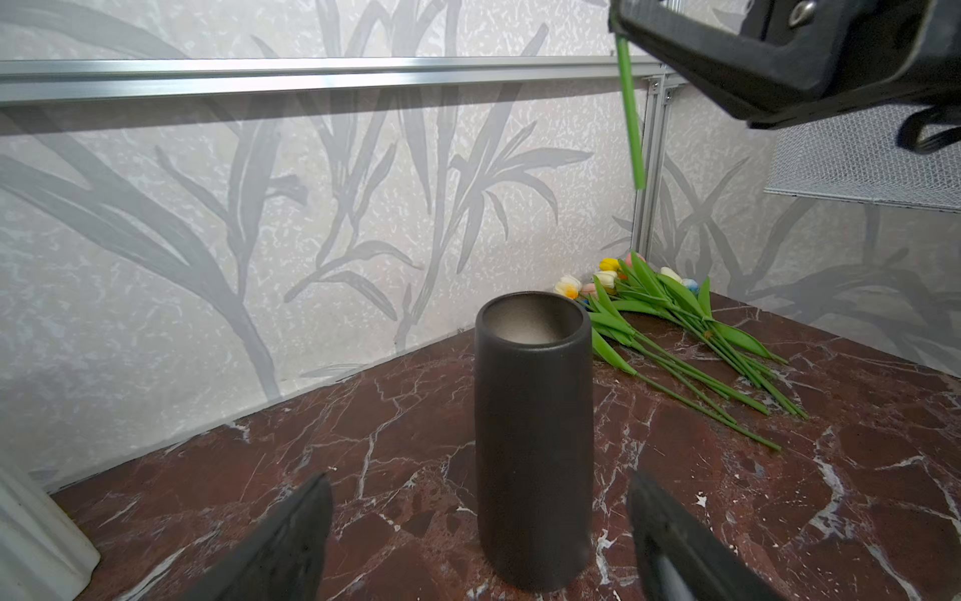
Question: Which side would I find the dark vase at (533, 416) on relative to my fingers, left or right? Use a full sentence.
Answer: The lateral correction needed for the dark vase at (533, 416) is to the right.

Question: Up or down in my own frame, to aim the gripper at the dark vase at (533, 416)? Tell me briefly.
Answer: You'd move down.

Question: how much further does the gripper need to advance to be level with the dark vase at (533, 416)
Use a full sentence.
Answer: The fingertips would come level with the dark vase at (533, 416) after a forward move of 8.8 cm.

